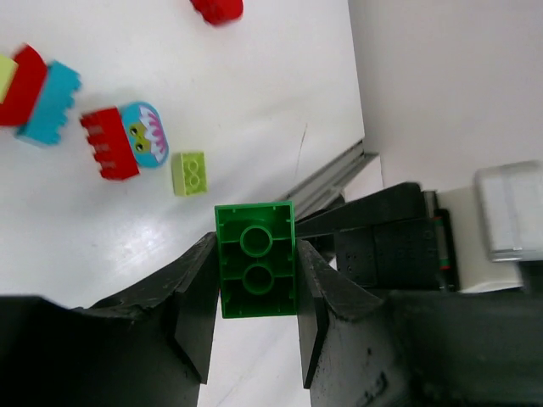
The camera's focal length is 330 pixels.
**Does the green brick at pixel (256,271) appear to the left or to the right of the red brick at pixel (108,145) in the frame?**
Right

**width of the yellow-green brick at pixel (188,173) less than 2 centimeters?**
No

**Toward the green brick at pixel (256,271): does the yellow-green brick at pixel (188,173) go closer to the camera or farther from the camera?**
Closer

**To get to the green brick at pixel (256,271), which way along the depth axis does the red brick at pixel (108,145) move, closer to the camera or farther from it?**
Closer

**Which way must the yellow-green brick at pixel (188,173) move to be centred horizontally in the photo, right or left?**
Right

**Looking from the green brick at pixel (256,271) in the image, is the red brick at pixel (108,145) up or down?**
Up

